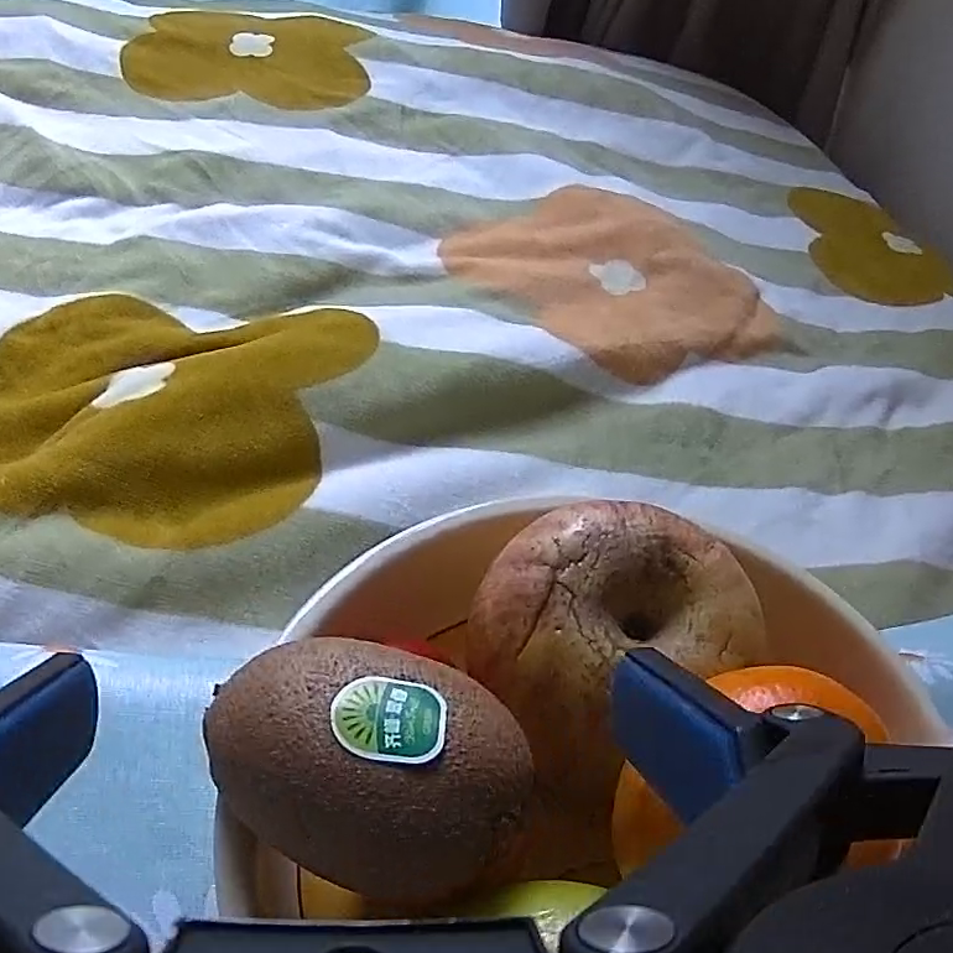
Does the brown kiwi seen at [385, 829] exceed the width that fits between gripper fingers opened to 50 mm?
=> Yep
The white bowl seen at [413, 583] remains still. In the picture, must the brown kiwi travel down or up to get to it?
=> Up
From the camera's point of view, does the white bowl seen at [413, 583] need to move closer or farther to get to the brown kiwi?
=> Closer
